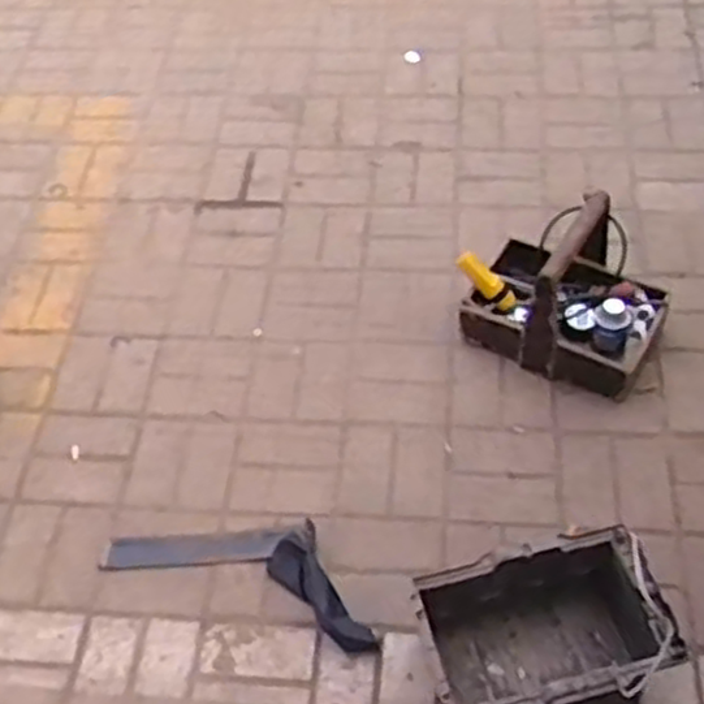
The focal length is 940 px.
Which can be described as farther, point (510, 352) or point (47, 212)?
point (47, 212)

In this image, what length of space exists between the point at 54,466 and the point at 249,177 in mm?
802

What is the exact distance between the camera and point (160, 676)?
57.62 inches

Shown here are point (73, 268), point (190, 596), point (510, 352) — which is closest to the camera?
point (190, 596)

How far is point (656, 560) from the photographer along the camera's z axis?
1.54m

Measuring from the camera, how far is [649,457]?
1.65 m

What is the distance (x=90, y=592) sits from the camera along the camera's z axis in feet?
5.09

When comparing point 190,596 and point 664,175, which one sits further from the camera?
point 664,175

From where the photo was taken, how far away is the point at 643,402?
170.2 centimetres

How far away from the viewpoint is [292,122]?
222.9cm

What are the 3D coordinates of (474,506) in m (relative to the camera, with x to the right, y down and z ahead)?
(0.212, 0.269, 1.617)

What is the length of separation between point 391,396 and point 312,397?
148mm

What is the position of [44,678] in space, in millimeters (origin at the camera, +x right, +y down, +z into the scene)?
(-490, 521, 1475)

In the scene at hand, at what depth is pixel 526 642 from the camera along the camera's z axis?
1.45 meters

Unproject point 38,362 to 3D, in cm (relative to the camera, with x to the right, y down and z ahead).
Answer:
(-63.7, 2.2, 189.9)

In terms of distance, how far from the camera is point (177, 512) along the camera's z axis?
5.359 ft

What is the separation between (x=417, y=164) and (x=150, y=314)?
2.248 ft

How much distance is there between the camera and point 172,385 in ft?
5.95

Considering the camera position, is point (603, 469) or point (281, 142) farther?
point (281, 142)

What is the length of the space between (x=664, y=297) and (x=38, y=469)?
3.937 feet

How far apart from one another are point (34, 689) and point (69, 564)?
212 millimetres

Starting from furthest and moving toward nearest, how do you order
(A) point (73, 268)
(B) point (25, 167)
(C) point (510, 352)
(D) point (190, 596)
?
(B) point (25, 167), (A) point (73, 268), (C) point (510, 352), (D) point (190, 596)

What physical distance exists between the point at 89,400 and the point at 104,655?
0.51 meters
